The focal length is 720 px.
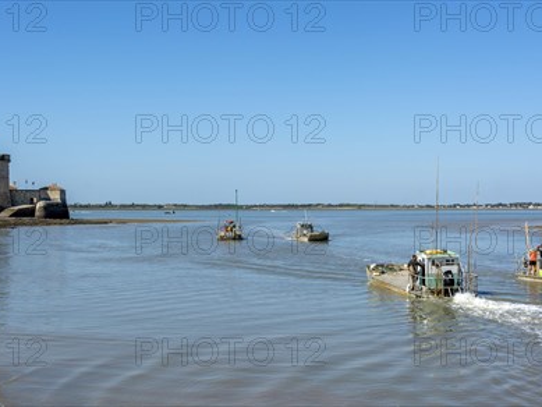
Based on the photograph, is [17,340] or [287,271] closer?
[17,340]

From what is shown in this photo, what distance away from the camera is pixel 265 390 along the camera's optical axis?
1366cm

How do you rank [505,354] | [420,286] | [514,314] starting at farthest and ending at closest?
1. [420,286]
2. [514,314]
3. [505,354]

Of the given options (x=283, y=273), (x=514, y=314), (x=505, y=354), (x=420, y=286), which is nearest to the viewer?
(x=505, y=354)

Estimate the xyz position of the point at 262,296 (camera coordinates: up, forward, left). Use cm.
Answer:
(-372, 2883, 34)

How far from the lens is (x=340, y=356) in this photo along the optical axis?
16936mm

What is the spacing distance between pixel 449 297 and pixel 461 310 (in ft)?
8.96

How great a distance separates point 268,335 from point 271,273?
1899cm

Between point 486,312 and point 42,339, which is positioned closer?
point 42,339

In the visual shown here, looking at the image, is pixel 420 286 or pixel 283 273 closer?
pixel 420 286

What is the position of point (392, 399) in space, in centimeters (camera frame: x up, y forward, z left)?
(-360, 1322, -223)

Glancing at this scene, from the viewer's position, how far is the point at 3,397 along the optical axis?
12.7 meters

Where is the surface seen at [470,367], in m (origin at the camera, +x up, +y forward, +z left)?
(-3.66, 16.04, -4.45)

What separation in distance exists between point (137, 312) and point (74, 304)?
330 cm

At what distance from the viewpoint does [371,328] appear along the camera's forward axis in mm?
21200

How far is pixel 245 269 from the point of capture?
4094 cm

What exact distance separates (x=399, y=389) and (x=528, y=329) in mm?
8845

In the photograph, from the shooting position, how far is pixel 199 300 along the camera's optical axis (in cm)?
2711

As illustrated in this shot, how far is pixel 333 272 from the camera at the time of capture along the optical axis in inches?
1566

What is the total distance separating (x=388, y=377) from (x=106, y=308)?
41.0ft

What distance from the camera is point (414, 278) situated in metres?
28.9

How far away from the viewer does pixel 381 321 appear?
22.6 m

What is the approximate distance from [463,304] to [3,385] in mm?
17670
